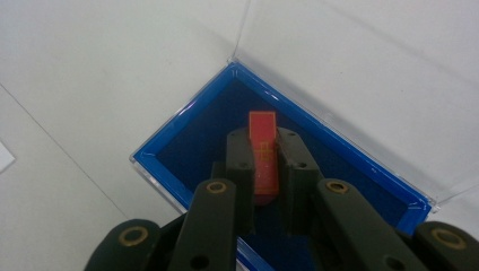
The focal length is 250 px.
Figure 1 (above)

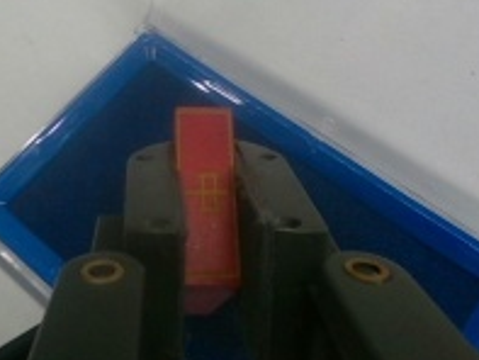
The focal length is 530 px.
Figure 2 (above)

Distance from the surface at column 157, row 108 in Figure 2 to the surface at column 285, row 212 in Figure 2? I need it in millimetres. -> 92 millimetres.
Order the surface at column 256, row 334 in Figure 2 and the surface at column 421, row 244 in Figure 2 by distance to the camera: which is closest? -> The surface at column 256, row 334 in Figure 2.
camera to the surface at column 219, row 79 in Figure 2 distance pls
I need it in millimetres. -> 166 millimetres.
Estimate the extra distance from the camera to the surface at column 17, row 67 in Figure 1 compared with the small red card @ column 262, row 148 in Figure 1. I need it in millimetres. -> 77 millimetres.
